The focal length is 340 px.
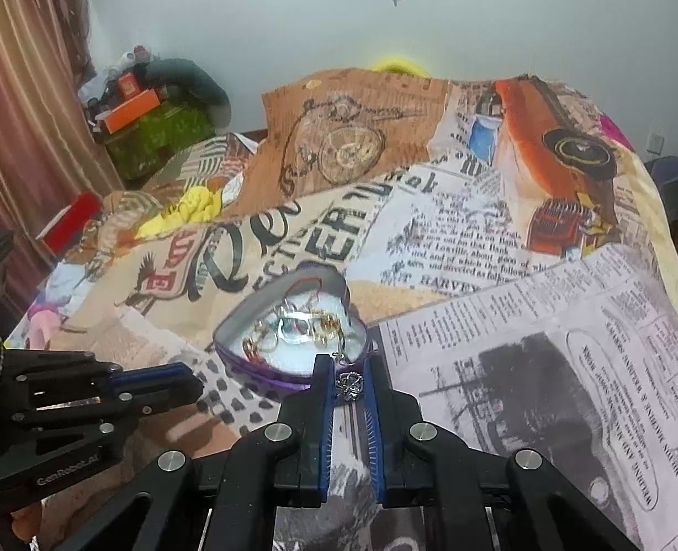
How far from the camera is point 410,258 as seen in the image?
0.29 meters

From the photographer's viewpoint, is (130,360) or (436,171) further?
(436,171)

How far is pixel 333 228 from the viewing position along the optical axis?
1.084ft

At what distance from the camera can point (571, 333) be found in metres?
0.19

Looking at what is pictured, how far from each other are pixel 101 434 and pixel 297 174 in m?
0.56

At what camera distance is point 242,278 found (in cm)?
31.8

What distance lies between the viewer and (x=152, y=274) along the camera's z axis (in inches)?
14.49

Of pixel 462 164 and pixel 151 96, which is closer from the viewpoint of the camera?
pixel 462 164

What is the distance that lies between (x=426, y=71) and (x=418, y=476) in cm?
149.8

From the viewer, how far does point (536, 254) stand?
0.848ft

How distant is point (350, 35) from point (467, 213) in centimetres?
129.9

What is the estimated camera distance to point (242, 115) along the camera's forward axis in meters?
1.64

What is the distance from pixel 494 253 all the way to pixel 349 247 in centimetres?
13.3

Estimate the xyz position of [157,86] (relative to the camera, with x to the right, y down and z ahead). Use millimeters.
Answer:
(-862, -900, 1274)

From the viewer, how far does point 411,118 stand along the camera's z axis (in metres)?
0.56

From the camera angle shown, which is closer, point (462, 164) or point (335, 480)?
point (335, 480)

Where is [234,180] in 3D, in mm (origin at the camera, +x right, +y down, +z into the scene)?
(-255, -234, 789)

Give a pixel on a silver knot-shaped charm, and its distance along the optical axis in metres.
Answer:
(351, 385), 0.191 metres
